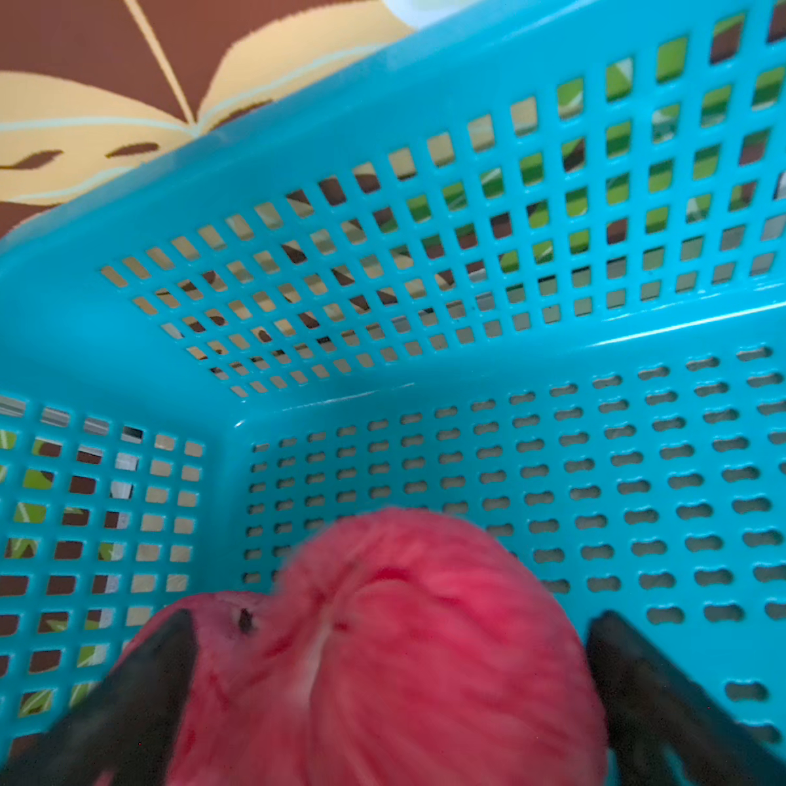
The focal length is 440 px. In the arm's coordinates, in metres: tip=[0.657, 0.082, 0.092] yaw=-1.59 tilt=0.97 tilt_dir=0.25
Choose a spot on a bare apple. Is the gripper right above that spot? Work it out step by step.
Bare apple: pixel (400, 680)
Going straight down, the gripper lands at: (394, 637)
Gap right in the picture ≈ 0.009 m
Gap up in the picture ≈ -0.005 m
Picture right, in the arm's axes = (cos(yaw), sin(yaw)) = (cos(-1.59), sin(-1.59)) = (-0.019, -1.000)
Picture up, in the arm's axes = (-sin(yaw), cos(yaw)) = (1.000, -0.019)
Move = gap right × picture right + gap up × picture up = 0.009 × (-0.019, -1.000) + (-0.005) × (1.000, -0.019) = (-0.005, -0.009) m
Goal = tip + move = (0.657, 0.082) + (-0.005, -0.009) = (0.652, 0.073) m
Length of the move = √((-0.005)² + (-0.009)²) = 0.010 m
Lined up (within 0.02 m)? 0.010 < 0.02, so yes
